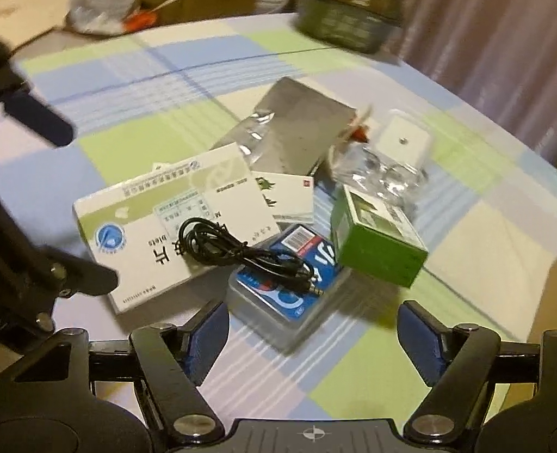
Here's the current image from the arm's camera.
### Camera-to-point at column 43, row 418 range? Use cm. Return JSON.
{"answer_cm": 5.4}

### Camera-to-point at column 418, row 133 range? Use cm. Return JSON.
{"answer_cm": 41.7}

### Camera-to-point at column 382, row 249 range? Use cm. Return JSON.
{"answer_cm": 25.6}

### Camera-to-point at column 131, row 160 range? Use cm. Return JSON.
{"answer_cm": 34.0}

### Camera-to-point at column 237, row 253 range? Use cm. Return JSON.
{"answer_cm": 24.2}

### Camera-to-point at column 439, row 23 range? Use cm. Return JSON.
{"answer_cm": 134.1}

